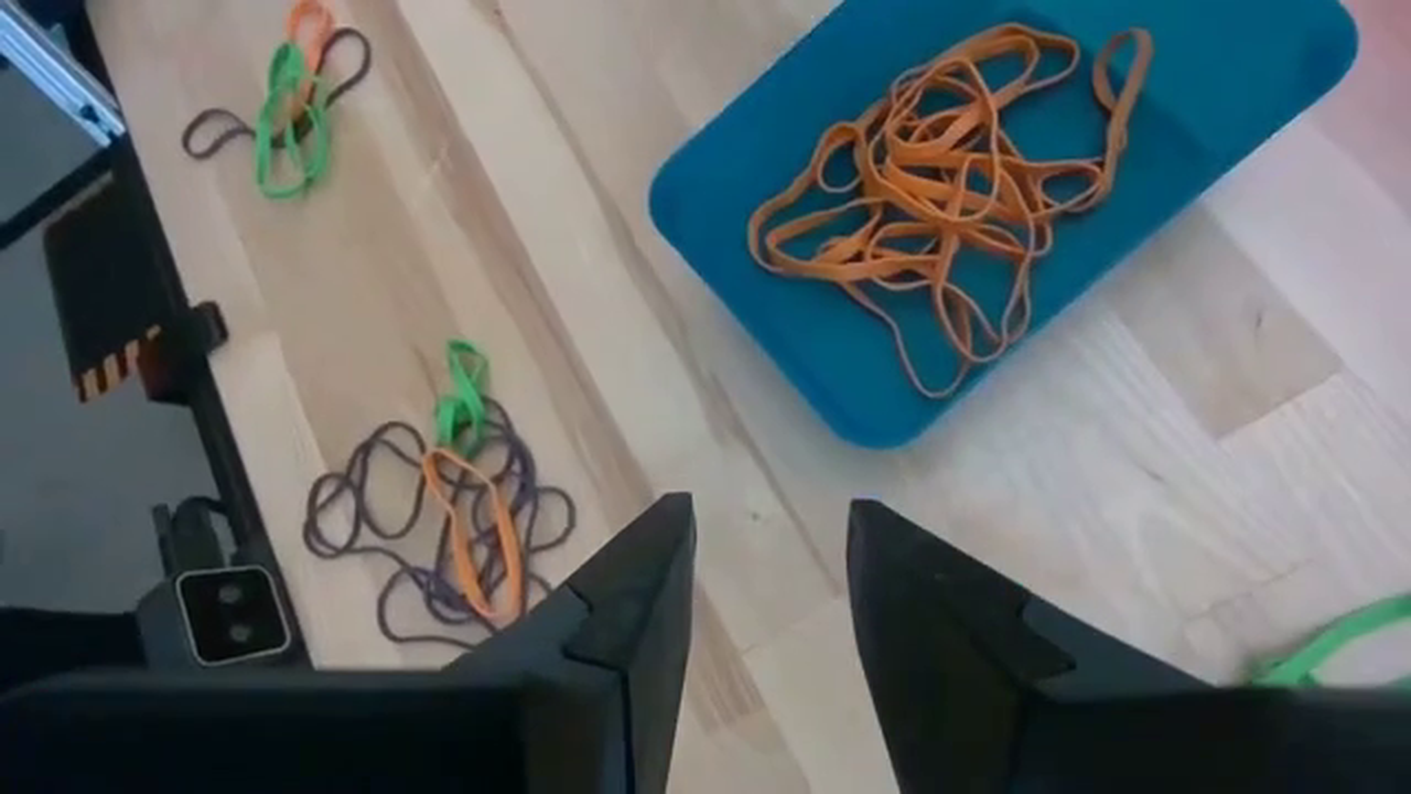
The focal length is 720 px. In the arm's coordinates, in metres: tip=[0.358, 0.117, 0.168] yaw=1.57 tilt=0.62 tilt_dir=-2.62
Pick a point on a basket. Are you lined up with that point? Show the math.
Basket: at (1015, 199)
Where the gripper would land if lowered vertically: (890, 521)
Gap right in the picture ~ 0.050 m
Gap up in the picture ~ 0.115 m
Picture right, in the arm's axes = (cos(yaw), sin(yaw)) = (cos(1.57), sin(1.57)) = (0.001, 1.000)
Picture up, in the arm's axes = (-sin(yaw), cos(yaw)) = (-1.000, 0.001)
Move = gap right * picture right + gap up * picture up = 0.050 * (0.001, 1.000) + 0.115 * (-1.000, 0.001) = (-0.115, 0.050) m
New position = tip + move = (0.358, 0.117) + (-0.115, 0.050) = (0.243, 0.167) m
Distance to move = sqrt((-0.115)**2 + 0.050**2) = 0.125 m
Lined up (within 0.02 m)? 0.125 >= 0.02, so no
